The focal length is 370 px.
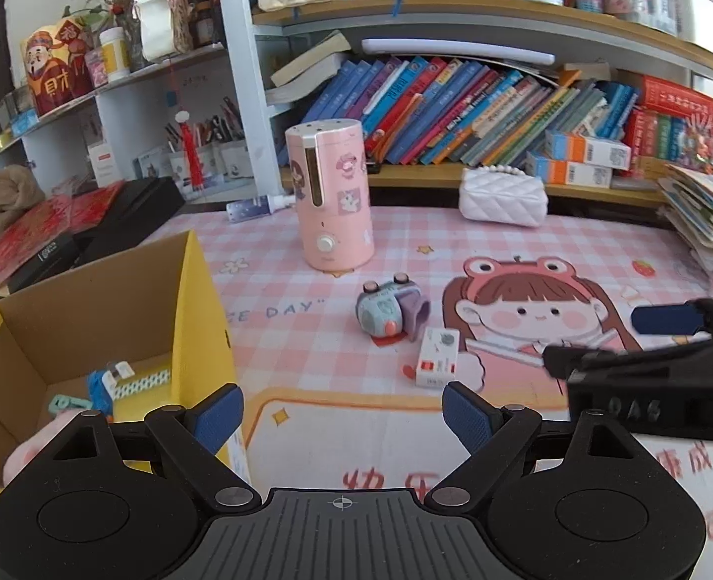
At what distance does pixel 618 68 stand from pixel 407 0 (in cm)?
47.0

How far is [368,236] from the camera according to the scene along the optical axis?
423 millimetres

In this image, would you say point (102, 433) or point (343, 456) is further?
point (343, 456)

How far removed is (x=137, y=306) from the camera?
0.963 ft

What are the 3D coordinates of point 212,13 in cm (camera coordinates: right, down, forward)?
(-26.2, -52.0, 50.8)

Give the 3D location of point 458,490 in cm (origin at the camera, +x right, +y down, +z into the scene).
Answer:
(1.9, 3.7, 6.0)

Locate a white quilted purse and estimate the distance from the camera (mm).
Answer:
(502, 197), 455 mm

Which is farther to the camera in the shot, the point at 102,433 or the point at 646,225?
the point at 646,225

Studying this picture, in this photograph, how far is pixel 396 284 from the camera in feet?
1.080

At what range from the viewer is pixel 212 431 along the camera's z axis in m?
0.105

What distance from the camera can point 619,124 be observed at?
47.3 cm

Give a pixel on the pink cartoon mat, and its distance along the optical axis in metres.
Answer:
(565, 253), 0.421 metres

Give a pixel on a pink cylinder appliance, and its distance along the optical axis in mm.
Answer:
(333, 201), 376 mm

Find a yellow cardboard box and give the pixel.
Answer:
(204, 314)

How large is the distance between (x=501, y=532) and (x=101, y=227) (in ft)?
2.314

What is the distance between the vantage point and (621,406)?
114mm

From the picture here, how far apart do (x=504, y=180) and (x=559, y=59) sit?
32.0cm

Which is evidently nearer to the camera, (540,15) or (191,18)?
(540,15)

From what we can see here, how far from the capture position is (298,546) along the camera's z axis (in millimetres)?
47

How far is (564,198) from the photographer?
520 mm
